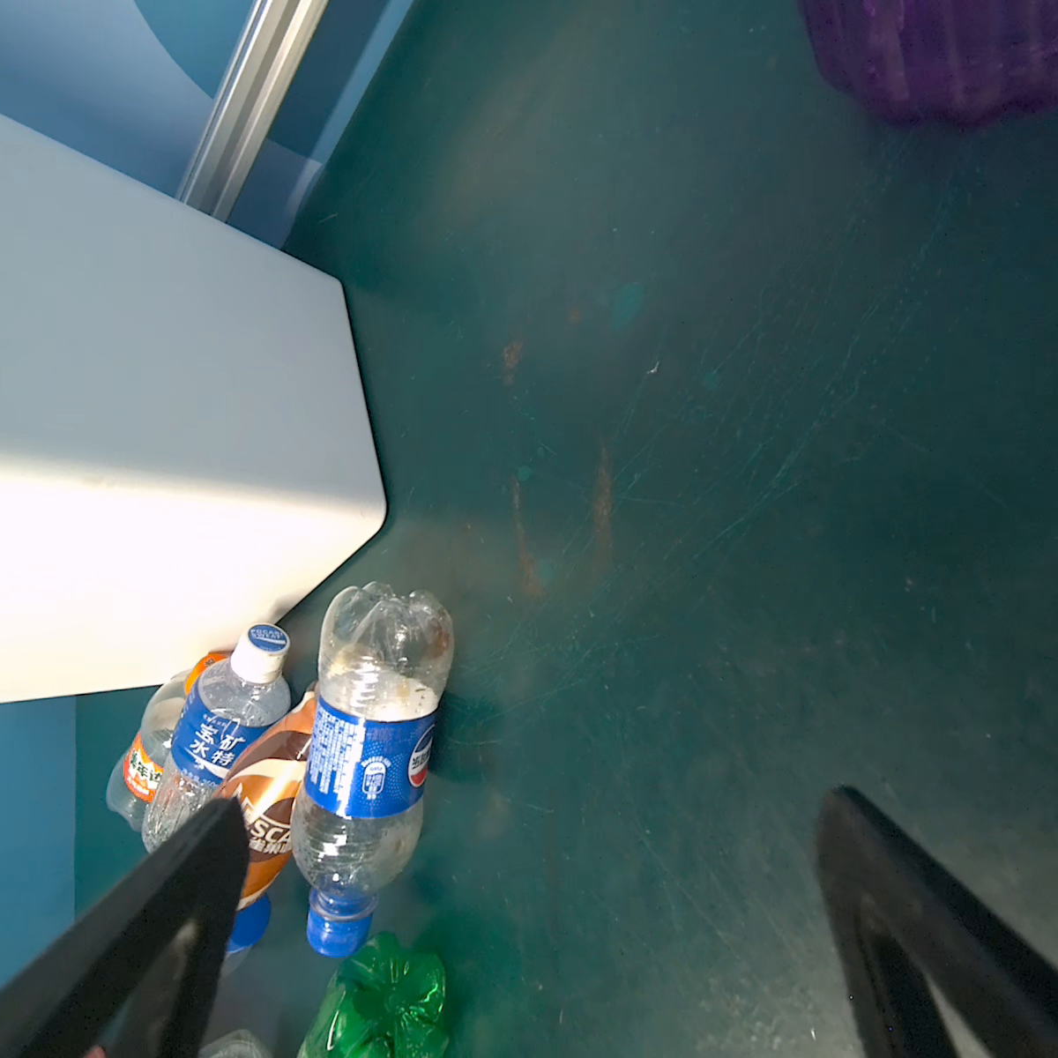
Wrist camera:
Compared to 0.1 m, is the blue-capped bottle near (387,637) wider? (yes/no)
no
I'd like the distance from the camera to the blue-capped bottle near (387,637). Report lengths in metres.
Roughly 0.268 m.
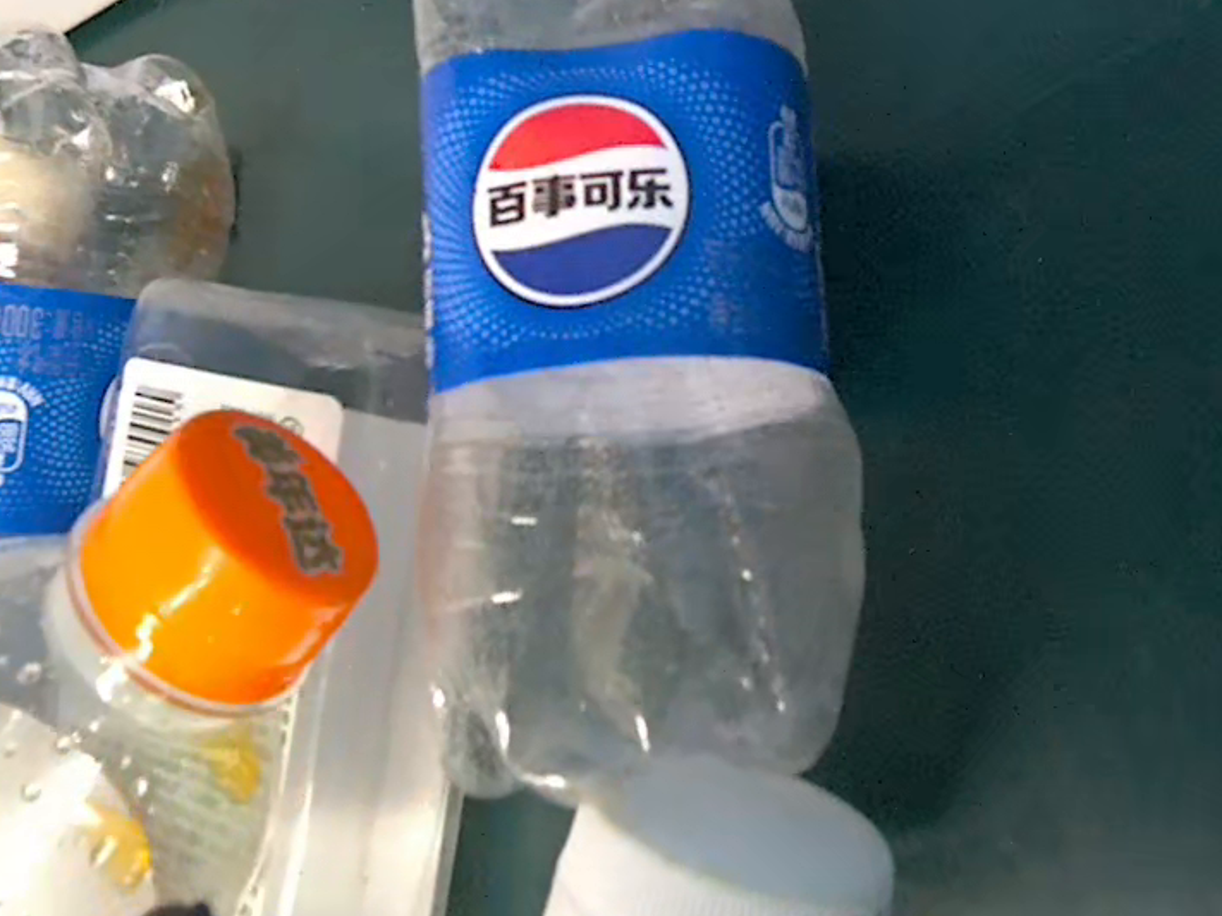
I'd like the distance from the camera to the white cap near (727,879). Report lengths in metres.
Roughly 0.125 m.
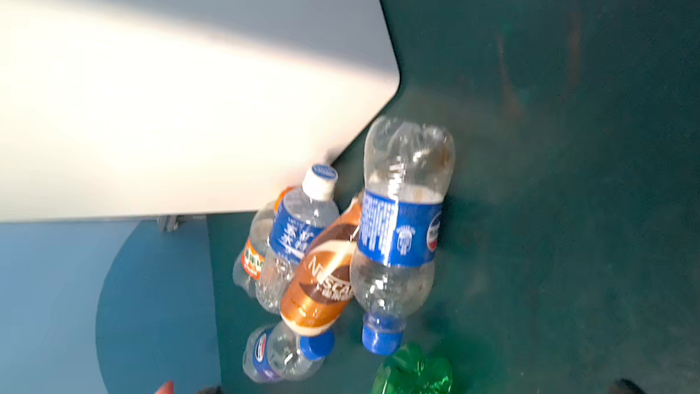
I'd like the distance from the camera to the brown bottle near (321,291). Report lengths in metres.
Roughly 0.329 m.
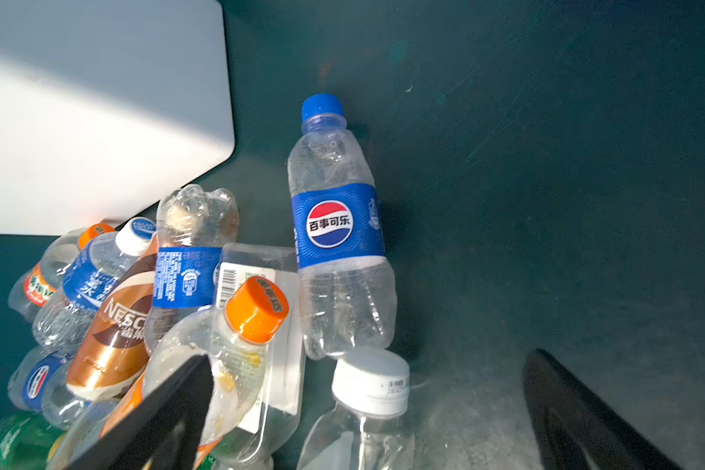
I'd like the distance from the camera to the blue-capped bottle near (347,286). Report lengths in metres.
Roughly 0.172 m.
